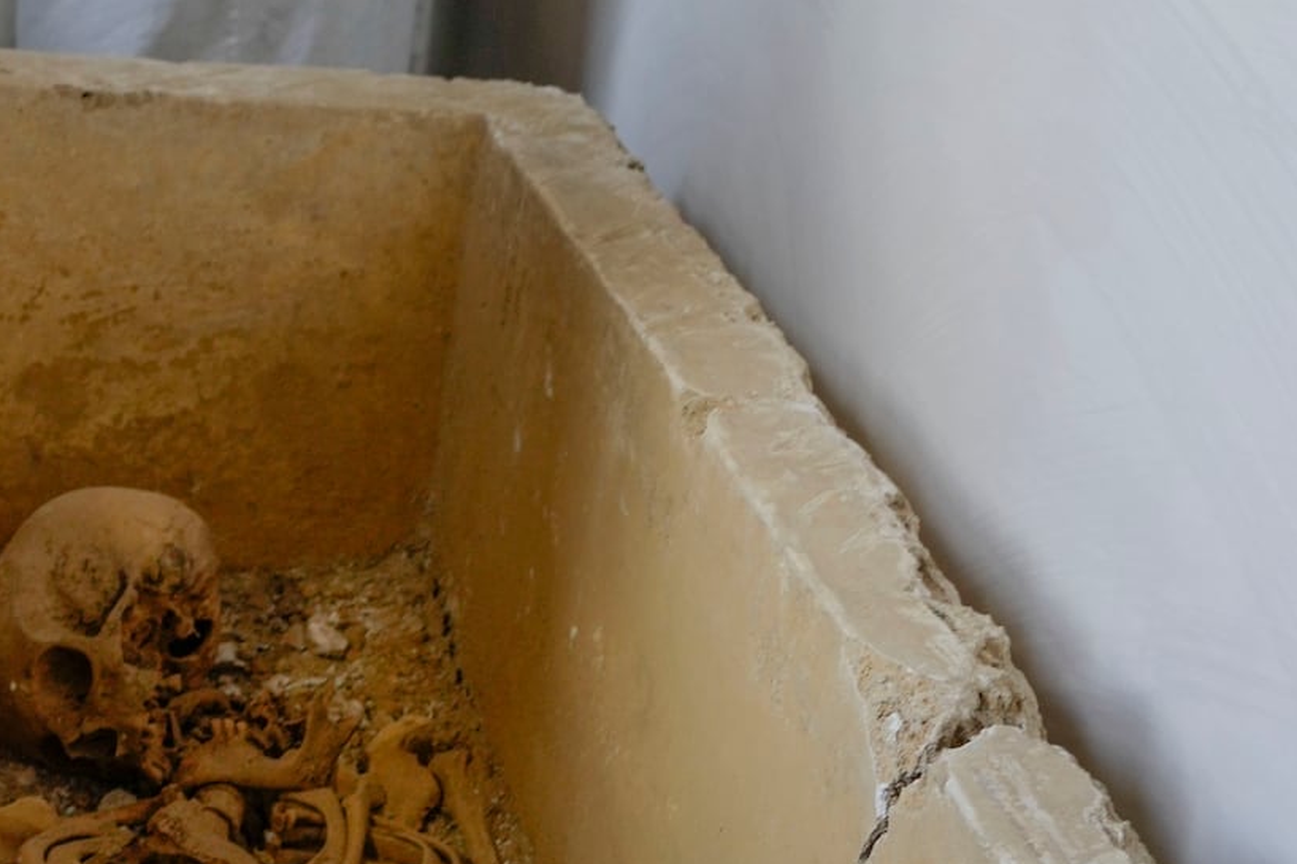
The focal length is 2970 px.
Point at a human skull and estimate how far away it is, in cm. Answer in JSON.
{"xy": [94, 626], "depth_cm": 181.6}
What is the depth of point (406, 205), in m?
2.029
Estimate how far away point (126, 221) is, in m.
2.006
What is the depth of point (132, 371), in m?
2.045
